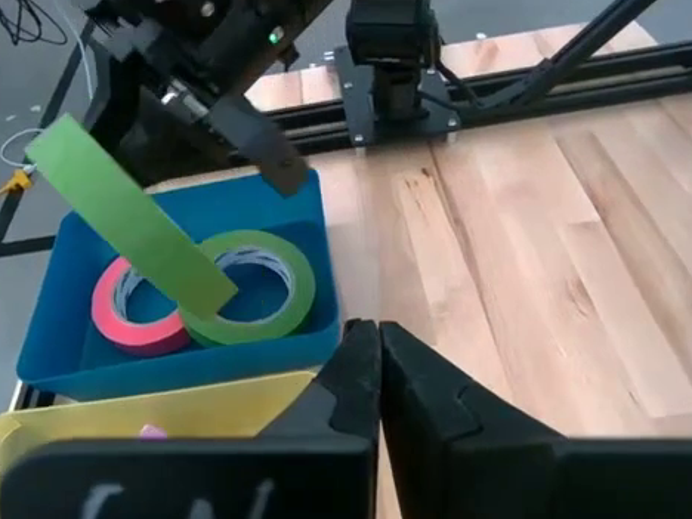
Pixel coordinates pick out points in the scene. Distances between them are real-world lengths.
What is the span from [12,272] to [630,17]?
1.903 metres

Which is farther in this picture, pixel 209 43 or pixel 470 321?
pixel 470 321

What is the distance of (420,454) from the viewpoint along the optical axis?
0.069 m

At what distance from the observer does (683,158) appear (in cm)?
50.2

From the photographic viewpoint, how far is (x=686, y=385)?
36.3 cm

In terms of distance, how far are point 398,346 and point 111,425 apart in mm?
337

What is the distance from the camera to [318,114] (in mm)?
583

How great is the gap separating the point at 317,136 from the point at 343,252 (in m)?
0.164

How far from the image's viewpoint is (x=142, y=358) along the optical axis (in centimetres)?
41.7

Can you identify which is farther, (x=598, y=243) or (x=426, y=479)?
(x=598, y=243)

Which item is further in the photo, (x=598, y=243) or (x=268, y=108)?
(x=268, y=108)

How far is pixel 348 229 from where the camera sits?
1.612ft

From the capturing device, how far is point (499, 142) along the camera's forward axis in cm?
54.6

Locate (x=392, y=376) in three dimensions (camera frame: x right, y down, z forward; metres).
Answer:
(0.008, 0.020, 0.082)

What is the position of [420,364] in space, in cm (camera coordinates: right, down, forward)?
(1.3, 1.8, 8.1)

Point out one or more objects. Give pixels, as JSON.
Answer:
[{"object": "red-pink ring", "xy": [132, 305]}]

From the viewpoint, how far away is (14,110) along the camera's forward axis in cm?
228.6

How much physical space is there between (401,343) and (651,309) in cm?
39.8
